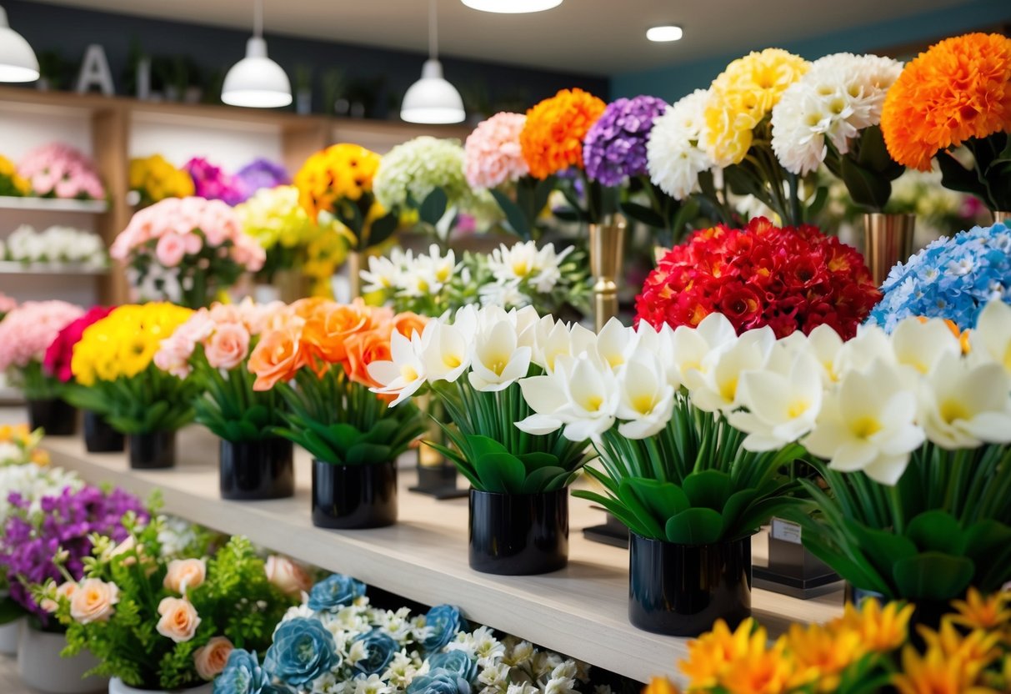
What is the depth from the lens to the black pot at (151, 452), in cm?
218.0
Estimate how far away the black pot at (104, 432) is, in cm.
240.8
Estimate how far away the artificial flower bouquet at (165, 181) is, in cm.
534.8
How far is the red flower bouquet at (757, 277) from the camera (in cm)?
111.5
